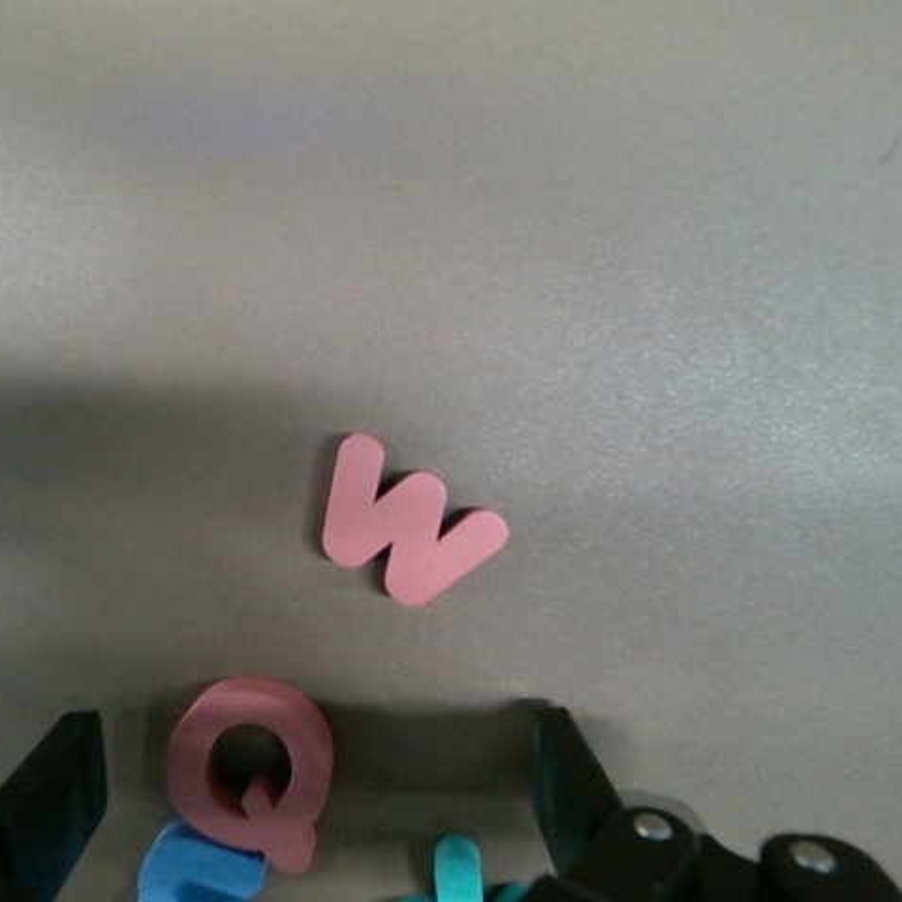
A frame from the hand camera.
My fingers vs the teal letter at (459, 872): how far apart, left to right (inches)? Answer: 1.1 inches to the right
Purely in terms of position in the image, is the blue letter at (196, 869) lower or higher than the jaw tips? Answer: Lower
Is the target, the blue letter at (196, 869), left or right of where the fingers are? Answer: Left
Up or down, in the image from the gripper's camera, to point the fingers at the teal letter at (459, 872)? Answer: Down
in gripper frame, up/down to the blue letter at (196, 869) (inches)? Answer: 0.8 inches down
